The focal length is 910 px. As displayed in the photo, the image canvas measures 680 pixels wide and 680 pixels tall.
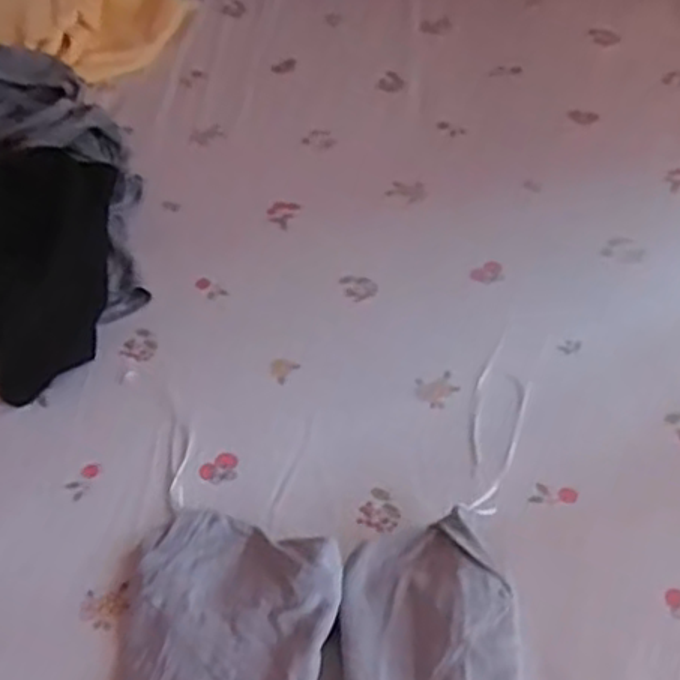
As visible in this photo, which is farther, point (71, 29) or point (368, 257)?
point (71, 29)

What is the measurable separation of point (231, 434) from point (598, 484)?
0.259 metres

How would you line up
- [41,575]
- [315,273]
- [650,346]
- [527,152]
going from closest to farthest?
[41,575]
[650,346]
[315,273]
[527,152]

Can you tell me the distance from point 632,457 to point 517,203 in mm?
282

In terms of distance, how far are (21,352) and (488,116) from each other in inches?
19.99

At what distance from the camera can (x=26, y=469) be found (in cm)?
63.1

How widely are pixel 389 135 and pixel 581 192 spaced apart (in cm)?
19.1

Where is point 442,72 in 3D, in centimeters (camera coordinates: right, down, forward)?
(10.1, -26.5, 98.0)

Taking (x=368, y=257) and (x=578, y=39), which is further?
(x=578, y=39)

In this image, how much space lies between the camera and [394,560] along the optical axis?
558mm

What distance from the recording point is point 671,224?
800mm

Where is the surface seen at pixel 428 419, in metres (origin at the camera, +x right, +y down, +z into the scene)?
(0.064, 0.060, 0.665)

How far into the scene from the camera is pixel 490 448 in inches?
25.35

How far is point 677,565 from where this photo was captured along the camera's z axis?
1.865ft

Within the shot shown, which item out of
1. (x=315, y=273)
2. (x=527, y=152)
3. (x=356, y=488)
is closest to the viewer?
(x=356, y=488)

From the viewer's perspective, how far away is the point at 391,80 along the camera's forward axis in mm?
977

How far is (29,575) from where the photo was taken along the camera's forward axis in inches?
22.46

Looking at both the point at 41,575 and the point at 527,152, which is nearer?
the point at 41,575

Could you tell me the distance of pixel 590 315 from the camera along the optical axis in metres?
0.732

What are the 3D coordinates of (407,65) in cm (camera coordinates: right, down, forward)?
(6.7, -27.7, 99.3)

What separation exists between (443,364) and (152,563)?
0.272 metres

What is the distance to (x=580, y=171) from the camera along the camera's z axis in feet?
2.823

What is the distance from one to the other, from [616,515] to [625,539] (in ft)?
0.065
